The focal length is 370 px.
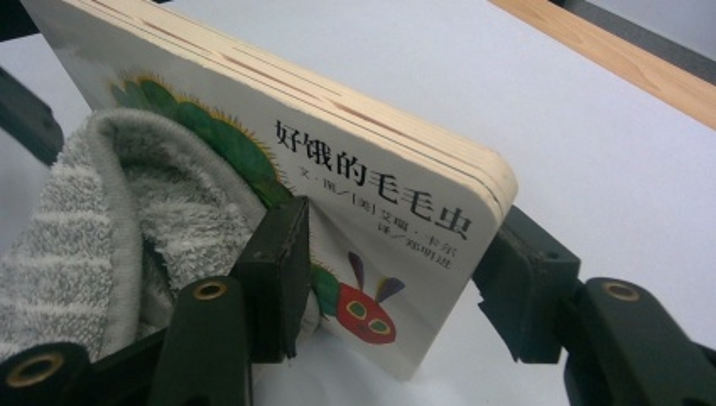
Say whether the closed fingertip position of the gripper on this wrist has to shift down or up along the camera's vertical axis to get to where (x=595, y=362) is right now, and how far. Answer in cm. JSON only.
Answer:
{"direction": "down", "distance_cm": 2.0}

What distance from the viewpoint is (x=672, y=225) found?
0.212 meters

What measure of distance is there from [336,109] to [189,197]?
0.223ft

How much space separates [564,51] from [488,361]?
0.286m

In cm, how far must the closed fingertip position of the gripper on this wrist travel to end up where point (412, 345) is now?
4.3

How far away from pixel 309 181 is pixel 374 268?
0.093ft

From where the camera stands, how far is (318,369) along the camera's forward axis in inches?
6.53

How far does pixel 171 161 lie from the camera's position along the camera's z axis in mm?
114

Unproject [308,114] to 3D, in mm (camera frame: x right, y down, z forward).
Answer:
(-10, -18, 74)

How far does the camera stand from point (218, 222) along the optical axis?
0.383 ft

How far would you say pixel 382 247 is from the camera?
0.089 metres

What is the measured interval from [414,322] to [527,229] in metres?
0.044

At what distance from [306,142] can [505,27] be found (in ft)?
1.125

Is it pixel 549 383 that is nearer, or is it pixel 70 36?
pixel 70 36

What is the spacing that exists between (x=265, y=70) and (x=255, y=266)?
0.043 meters

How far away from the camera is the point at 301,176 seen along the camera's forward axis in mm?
90

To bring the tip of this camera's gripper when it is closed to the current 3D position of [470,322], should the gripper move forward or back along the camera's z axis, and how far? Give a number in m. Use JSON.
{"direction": "forward", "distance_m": 0.066}

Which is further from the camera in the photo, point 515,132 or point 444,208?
point 515,132

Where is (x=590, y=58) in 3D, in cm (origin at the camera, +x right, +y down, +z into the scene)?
(22.0, -13.6, 34.4)

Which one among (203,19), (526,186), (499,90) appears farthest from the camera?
(203,19)

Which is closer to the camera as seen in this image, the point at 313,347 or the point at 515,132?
the point at 313,347

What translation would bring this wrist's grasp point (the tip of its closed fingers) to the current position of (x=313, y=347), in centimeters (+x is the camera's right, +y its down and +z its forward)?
(-2.9, 6.1, 5.9)

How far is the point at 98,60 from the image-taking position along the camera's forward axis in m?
0.115

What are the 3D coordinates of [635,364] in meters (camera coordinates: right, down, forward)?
(0.038, 0.022, 0.050)

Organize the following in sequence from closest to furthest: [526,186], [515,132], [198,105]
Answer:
1. [198,105]
2. [526,186]
3. [515,132]

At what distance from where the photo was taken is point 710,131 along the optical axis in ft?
0.859

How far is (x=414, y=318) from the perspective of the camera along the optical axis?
0.104 metres
